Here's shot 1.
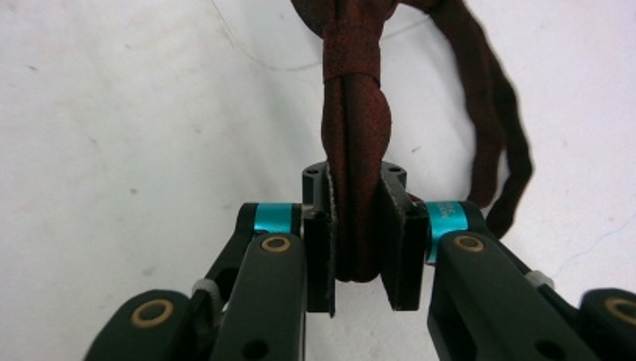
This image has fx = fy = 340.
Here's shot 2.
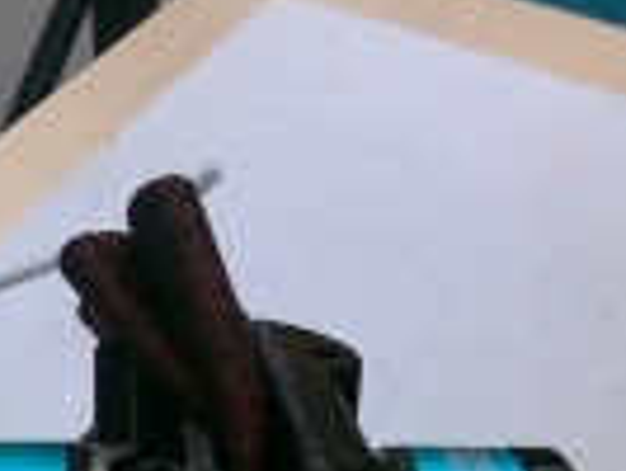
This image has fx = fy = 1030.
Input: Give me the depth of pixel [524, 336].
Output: 48.2 centimetres
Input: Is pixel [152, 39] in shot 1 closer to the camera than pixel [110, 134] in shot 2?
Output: yes
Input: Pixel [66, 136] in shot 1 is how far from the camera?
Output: 13.5 centimetres
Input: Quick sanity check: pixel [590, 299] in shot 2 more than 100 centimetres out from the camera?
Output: no
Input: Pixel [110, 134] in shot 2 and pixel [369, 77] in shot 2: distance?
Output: 15.6 centimetres
